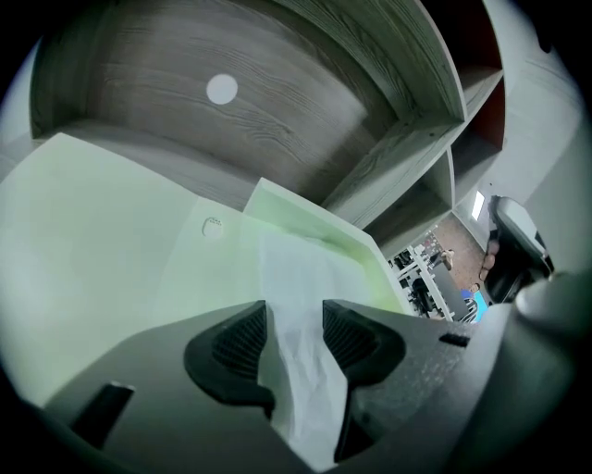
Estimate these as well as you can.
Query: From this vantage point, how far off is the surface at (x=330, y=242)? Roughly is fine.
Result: 16 cm
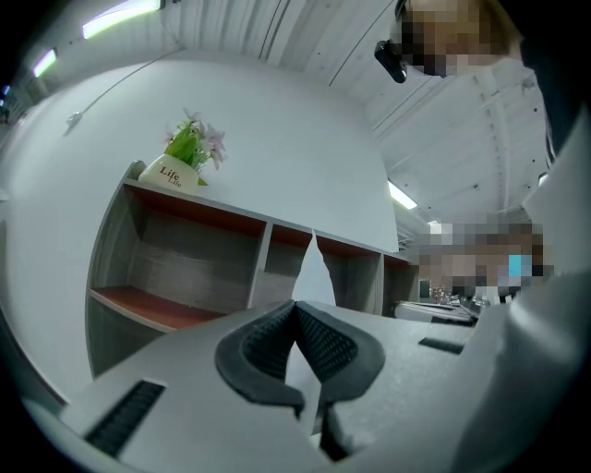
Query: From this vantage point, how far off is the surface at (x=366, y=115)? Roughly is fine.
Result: 100 cm
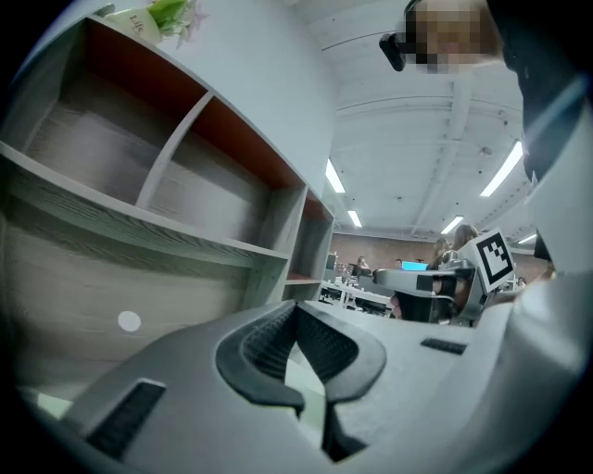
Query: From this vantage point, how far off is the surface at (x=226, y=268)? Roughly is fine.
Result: 34 cm
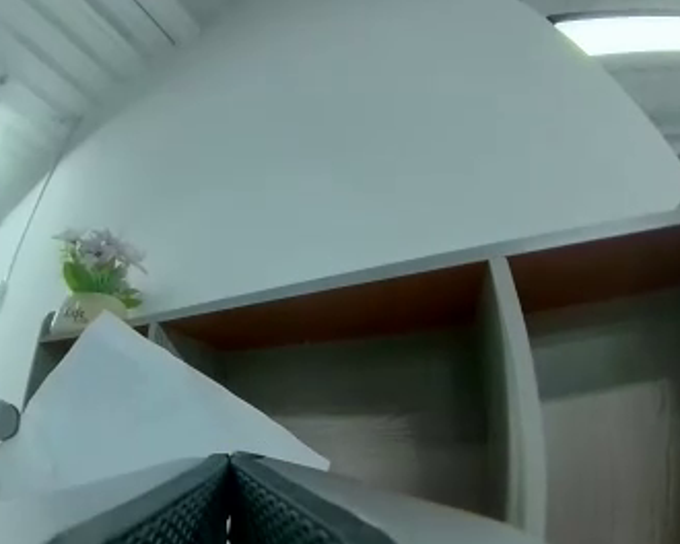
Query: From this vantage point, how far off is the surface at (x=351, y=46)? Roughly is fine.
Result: 63 cm
